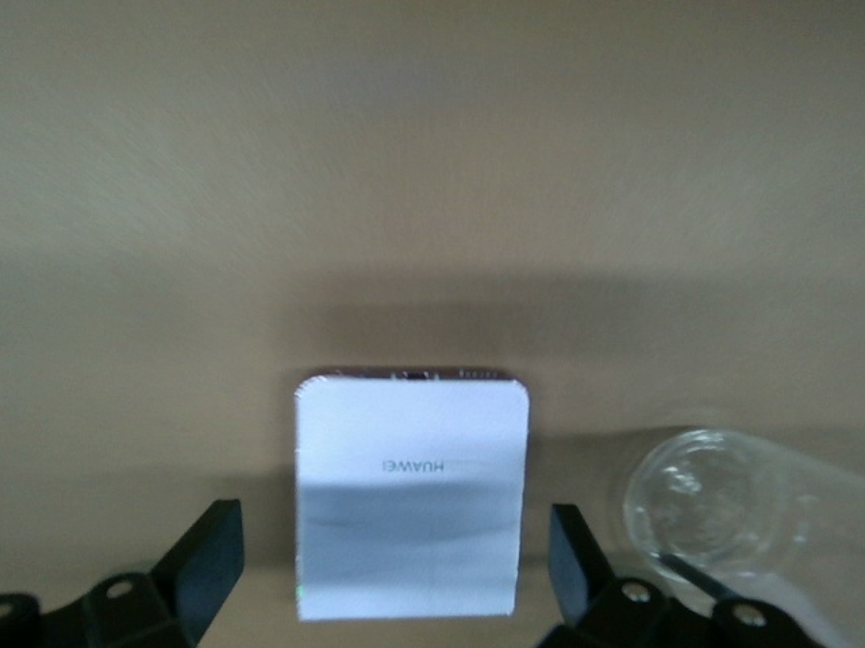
Depth to the phone at pixel (410, 455), please. Report lengths in centimetres. Round it.
18

Can you confirm the jaws are lined up with the phone at pixel (410, 455) to within 3 centimetres?
yes

